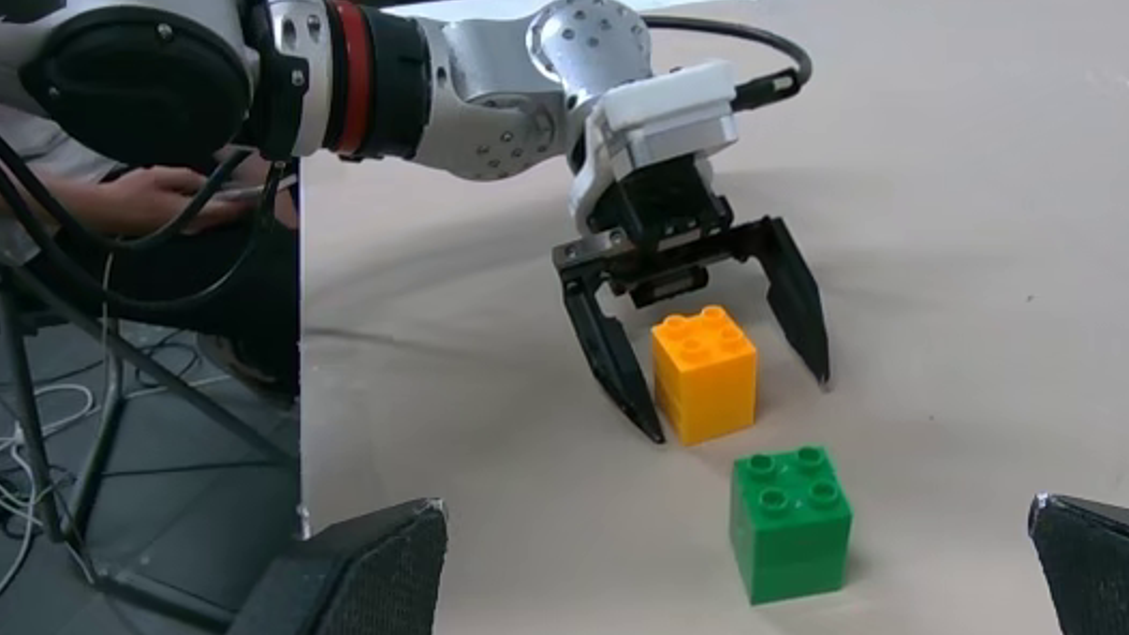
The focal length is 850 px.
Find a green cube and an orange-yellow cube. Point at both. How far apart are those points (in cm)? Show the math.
Green cube: at (790, 511), depth ≈ 24.8 cm
Orange-yellow cube: at (705, 357), depth ≈ 30.5 cm
Difference in the image plane ≈ 5.5 cm
Depth difference = 30.5 - 24.8 = 5.7 cm
Distance = √(difference in the image plane² + depth difference²) = √(5.5² + 5.7²) = 7.9 cm
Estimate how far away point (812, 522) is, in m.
0.25
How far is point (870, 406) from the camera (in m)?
0.34
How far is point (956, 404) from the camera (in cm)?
33.5
